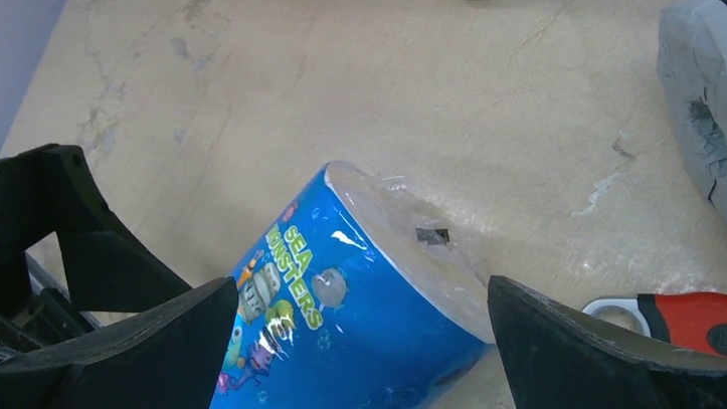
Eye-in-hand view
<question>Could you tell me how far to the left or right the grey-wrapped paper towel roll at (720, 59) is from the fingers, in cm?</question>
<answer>Right: 11 cm.</answer>
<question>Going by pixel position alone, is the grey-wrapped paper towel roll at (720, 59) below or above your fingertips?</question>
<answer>Above.</answer>
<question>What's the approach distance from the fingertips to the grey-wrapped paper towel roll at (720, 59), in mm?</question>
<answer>29 mm.</answer>
